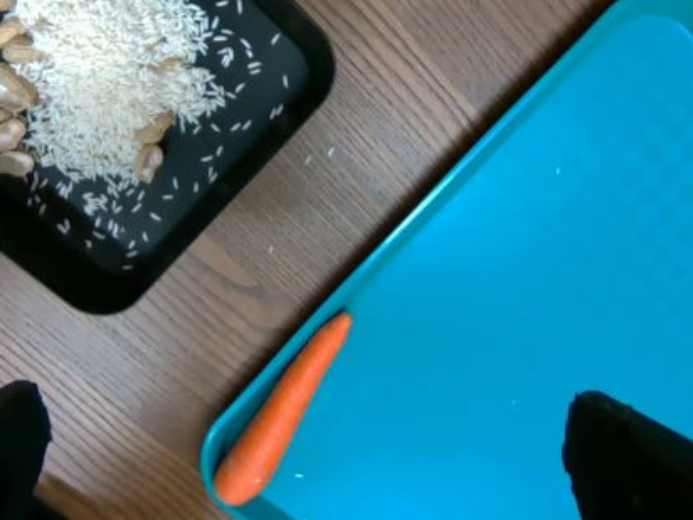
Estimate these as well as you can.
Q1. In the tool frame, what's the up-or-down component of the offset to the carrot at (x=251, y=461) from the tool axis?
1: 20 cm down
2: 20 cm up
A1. 1

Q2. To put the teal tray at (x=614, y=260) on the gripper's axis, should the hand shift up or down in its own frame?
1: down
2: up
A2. 1

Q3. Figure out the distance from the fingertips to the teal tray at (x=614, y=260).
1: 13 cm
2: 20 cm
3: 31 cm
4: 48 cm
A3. 3

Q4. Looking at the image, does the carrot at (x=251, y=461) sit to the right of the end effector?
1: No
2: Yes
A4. 1

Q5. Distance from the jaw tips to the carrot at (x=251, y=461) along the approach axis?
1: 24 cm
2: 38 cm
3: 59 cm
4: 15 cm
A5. 4

